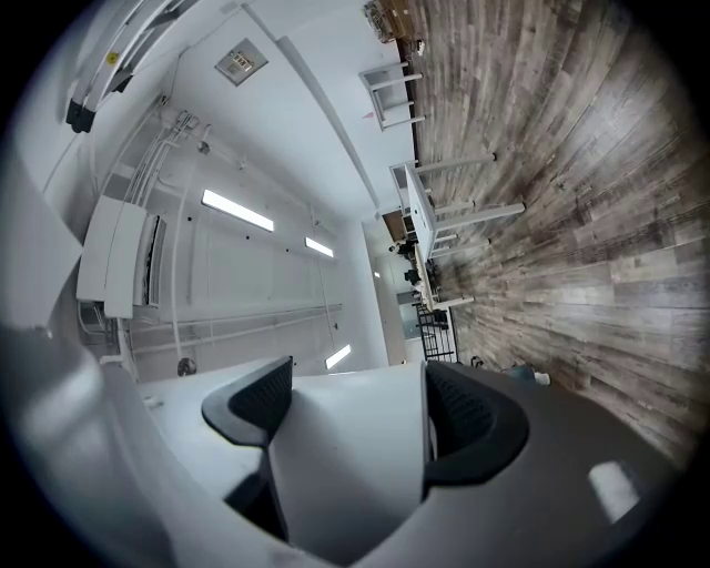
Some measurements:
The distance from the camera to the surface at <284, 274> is 11.0 feet.
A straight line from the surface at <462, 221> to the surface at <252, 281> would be 9.7 feet long.
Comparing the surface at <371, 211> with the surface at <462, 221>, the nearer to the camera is the surface at <462, 221>.
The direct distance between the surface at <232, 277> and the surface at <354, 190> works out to 11.2 feet.
